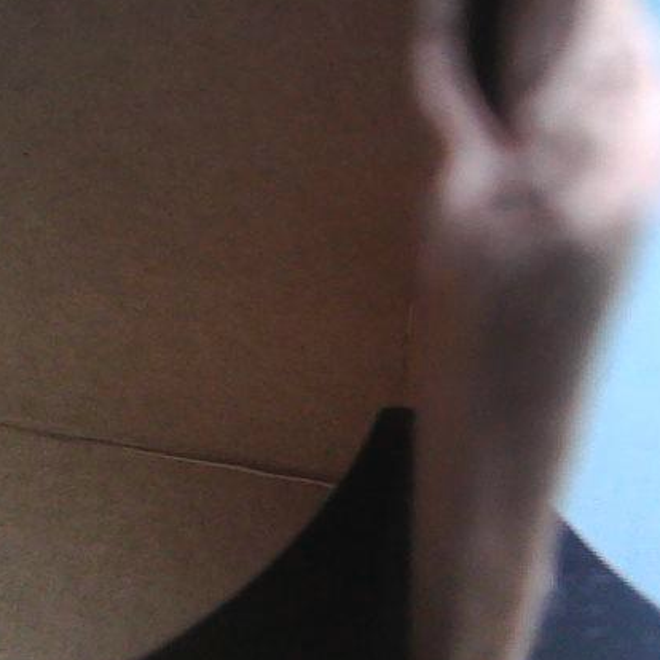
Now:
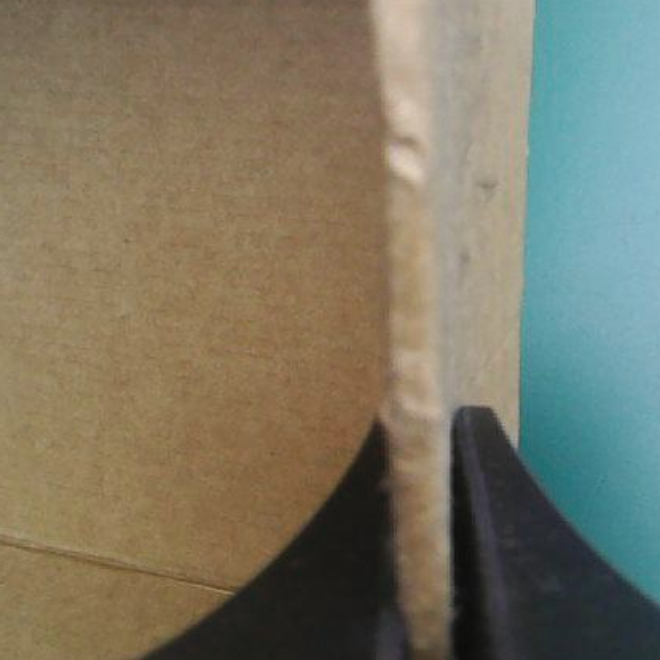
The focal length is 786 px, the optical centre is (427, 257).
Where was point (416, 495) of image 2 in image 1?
moved
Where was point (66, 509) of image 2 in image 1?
out of view
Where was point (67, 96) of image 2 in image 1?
out of view
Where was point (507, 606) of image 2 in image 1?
on the gripper
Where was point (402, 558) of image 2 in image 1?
on the gripper
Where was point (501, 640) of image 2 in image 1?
on the gripper
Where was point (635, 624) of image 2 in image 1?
on the gripper
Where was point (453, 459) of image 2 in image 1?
on the gripper
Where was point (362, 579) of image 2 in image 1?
on the gripper
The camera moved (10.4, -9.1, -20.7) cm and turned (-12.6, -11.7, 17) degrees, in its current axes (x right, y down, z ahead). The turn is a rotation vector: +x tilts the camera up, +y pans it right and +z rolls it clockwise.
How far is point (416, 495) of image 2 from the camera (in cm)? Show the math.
Same point in image 1: it moved, so can't triangulate
Depth ~ 9.4 cm
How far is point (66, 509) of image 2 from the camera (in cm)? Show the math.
Same point in image 1: out of view, so can't triangulate
Depth ~ 18.6 cm
